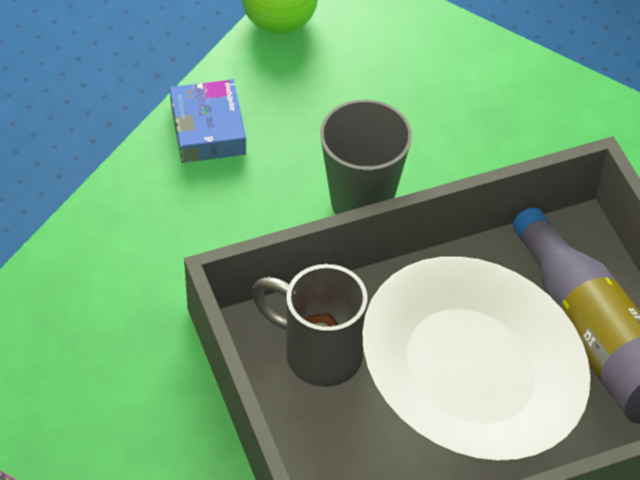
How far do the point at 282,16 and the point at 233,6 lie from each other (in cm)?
97.1

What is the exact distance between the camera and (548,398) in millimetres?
1424

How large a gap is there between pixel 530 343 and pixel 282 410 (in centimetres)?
21.3

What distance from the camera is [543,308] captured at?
4.816 feet

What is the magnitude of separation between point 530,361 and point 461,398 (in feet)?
0.251

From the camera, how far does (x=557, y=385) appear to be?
1.432 metres

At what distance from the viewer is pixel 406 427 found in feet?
4.793

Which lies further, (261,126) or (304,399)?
(261,126)

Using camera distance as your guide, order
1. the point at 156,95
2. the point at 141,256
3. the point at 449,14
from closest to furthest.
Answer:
the point at 141,256 < the point at 449,14 < the point at 156,95

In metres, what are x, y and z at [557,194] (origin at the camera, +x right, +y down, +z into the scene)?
(0.213, -0.041, 1.582)

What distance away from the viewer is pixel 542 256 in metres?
1.529

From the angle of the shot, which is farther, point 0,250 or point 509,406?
point 0,250

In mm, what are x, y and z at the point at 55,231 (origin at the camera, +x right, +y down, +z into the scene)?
(-237, -8, 1580)

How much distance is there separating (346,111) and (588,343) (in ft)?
0.985

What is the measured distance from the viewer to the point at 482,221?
1572mm

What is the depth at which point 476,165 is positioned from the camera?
5.368 ft

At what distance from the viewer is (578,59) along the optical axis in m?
2.592
